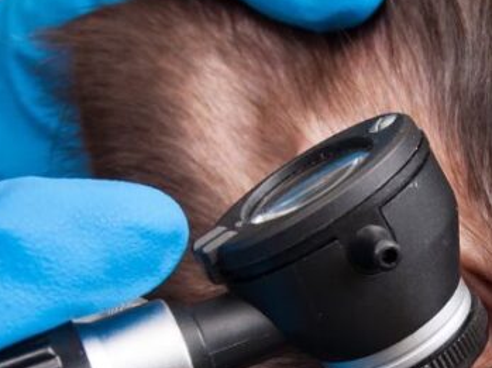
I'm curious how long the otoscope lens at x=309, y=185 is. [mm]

24 mm, roughly.

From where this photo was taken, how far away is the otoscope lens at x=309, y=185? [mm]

About 341 mm from the camera.

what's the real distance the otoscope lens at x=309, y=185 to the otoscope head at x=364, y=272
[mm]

About 22 mm, straight-line.

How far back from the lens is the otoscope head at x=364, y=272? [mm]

328 mm or so.

